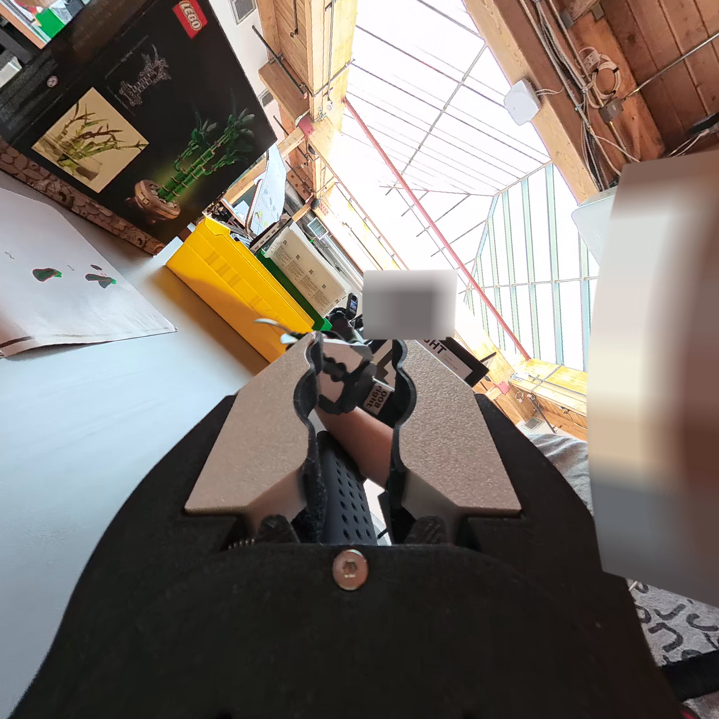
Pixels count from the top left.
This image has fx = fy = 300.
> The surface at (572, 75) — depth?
Approximately 1964 mm.
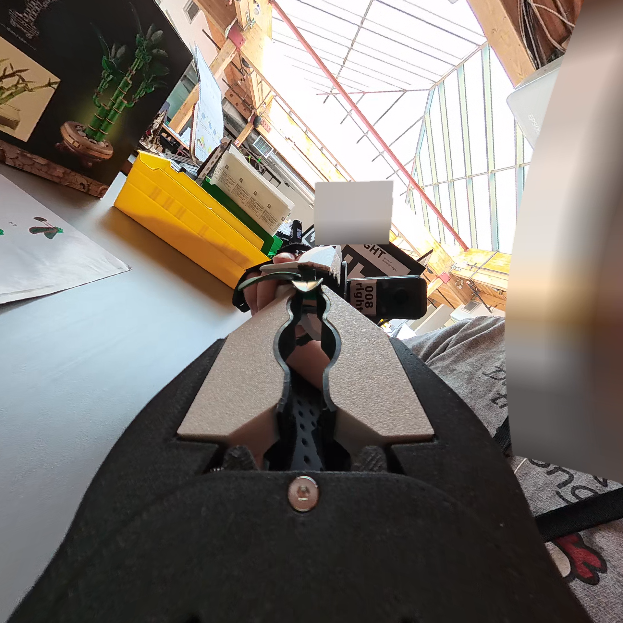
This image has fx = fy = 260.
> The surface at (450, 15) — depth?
Approximately 3948 mm.
